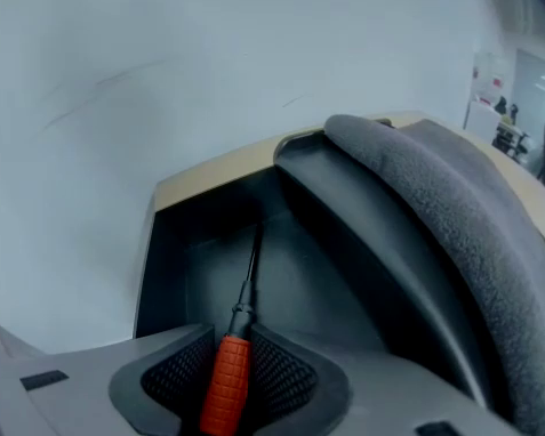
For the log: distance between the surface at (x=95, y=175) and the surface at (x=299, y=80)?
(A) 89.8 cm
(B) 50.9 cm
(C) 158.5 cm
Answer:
B
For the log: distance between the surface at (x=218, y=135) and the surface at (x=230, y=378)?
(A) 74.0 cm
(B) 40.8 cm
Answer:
B
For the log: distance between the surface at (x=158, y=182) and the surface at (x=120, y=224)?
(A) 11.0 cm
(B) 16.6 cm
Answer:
B
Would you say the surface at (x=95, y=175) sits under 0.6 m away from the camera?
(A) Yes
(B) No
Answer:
A
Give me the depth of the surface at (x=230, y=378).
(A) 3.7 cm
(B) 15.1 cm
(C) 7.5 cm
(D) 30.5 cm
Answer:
C
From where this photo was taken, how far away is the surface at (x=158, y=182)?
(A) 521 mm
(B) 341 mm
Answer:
B
